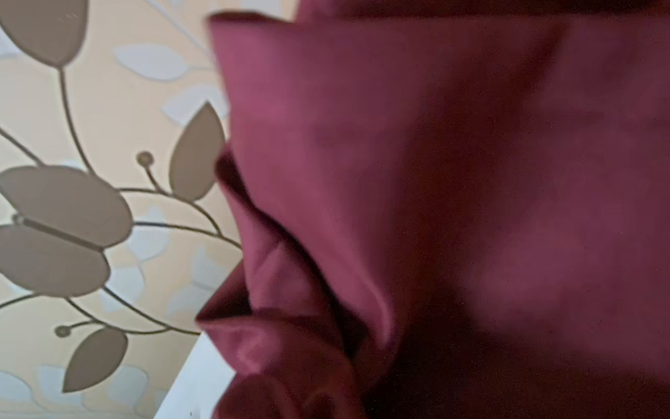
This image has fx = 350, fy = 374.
| viewer distance to the point at (141, 381) (cm) | 49.8 |
| true distance the point at (76, 292) to the point at (180, 244) (cm) | 13.7 |
| farther object (the point at (91, 298) | the point at (165, 52)) | point at (91, 298) |
| the point at (76, 292) range from camera (cm) | 41.9 |
| the point at (156, 297) depth from viewpoint (cm) | 46.1 |
| the point at (179, 243) depth estimate (cm) | 44.7 |
| the point at (141, 381)–the point at (156, 297) distance (cm) | 14.0 |
| the point at (180, 244) camera depth (cm) | 44.9 |
